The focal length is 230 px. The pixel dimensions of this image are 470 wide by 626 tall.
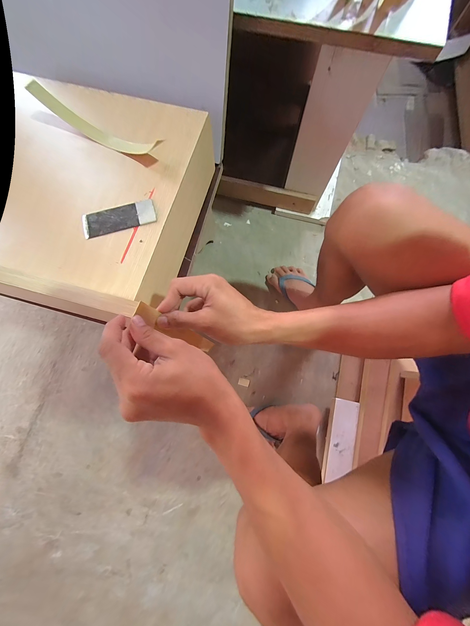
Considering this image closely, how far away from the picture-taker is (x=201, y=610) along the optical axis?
1.975 feet

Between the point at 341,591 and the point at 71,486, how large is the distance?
2.744 ft

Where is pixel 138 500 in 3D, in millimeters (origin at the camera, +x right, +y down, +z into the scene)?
(-287, 555, 672)

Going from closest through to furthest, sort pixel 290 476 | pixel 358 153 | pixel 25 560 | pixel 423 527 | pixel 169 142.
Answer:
1. pixel 290 476
2. pixel 423 527
3. pixel 169 142
4. pixel 25 560
5. pixel 358 153

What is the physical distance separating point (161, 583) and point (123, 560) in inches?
4.97

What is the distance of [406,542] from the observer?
252 mm

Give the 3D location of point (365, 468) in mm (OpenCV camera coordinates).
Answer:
(206, 245, 358)

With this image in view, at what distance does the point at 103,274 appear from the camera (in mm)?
305

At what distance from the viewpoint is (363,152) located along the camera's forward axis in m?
0.88

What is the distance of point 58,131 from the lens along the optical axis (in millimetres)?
371

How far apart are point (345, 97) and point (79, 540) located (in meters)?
1.34

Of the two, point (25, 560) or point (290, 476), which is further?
point (25, 560)

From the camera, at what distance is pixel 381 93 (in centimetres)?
125.1

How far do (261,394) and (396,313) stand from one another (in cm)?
52.0

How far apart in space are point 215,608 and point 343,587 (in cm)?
74.9

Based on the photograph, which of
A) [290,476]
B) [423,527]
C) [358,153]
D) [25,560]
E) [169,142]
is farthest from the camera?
[358,153]

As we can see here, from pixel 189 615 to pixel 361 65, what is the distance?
1.40 meters

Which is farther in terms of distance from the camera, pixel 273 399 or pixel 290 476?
pixel 273 399

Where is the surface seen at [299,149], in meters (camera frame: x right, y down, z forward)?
(0.182, -0.458, 0.636)

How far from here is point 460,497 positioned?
0.897ft

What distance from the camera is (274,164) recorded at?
0.95m

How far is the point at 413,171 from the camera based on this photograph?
2.833 ft

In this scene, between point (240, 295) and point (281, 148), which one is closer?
point (240, 295)
